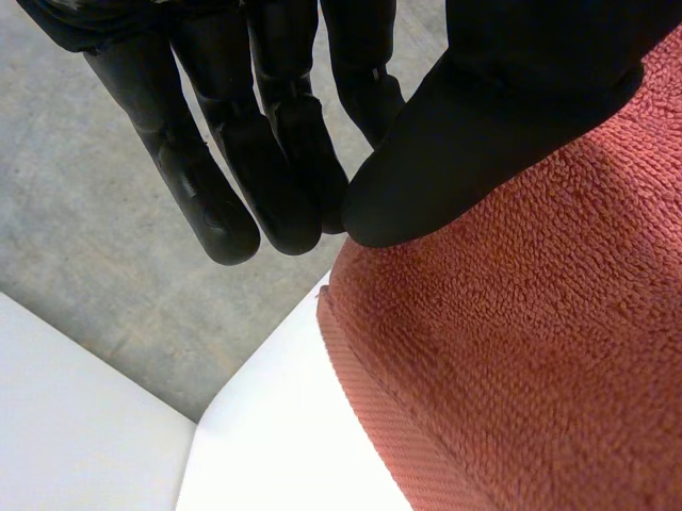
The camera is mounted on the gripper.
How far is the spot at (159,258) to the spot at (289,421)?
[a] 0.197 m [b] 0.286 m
[b] 0.286 m

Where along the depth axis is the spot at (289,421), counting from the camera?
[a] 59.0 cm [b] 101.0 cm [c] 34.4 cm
[c] 34.4 cm

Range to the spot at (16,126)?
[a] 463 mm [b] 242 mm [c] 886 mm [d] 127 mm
[a] 463 mm

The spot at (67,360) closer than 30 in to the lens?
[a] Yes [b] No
[a] Yes

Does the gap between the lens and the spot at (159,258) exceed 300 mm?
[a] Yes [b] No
[a] Yes

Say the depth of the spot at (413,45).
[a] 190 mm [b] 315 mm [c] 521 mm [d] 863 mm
[c] 521 mm

